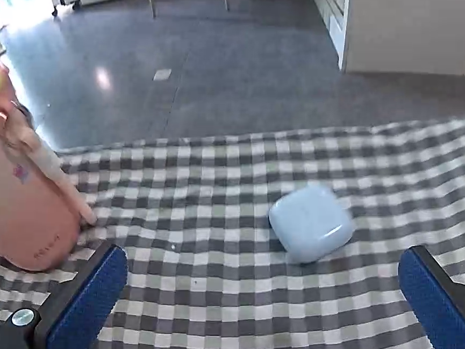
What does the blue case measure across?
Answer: approx. 0.049m
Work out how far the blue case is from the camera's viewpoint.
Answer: approx. 0.207m
